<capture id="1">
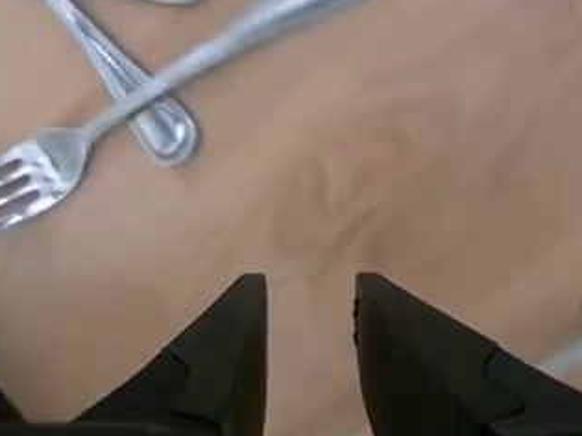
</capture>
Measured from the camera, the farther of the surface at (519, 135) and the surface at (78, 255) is the surface at (78, 255).
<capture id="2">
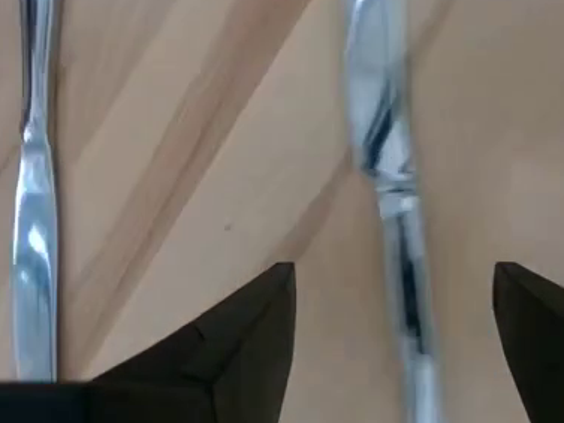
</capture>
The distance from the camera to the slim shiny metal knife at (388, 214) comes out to 6.8in.
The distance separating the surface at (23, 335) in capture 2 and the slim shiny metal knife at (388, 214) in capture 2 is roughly 5.8in.
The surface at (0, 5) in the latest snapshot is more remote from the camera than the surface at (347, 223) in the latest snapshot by 1.5in.
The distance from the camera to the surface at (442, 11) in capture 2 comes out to 6.9in.
